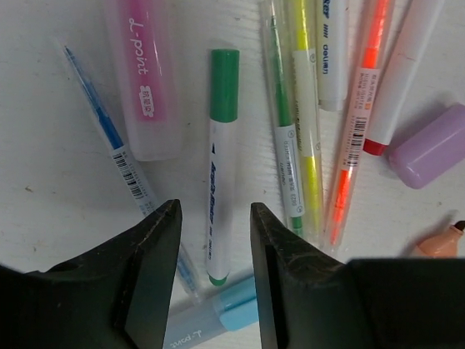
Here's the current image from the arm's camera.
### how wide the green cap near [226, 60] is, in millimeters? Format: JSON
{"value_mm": 11}

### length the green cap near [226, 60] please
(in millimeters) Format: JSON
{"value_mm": 30}

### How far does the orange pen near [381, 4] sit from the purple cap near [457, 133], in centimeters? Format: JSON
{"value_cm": 6.8}

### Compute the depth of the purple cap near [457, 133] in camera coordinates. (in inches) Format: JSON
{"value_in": 5.8}

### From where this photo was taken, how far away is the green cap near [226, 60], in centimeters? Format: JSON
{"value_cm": 13.8}

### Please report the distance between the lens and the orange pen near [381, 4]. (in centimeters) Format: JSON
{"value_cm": 13.5}

